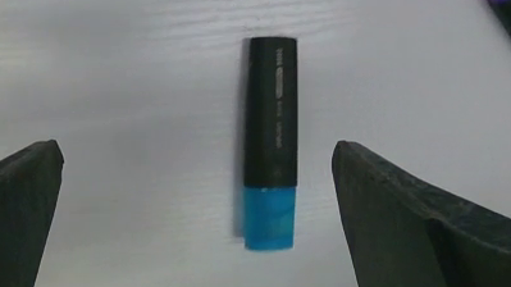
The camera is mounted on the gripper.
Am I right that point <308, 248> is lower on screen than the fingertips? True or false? true
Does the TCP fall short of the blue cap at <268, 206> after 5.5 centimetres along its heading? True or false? false
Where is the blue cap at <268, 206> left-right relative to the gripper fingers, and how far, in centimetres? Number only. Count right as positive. 3.1
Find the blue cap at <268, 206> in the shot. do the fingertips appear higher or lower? higher
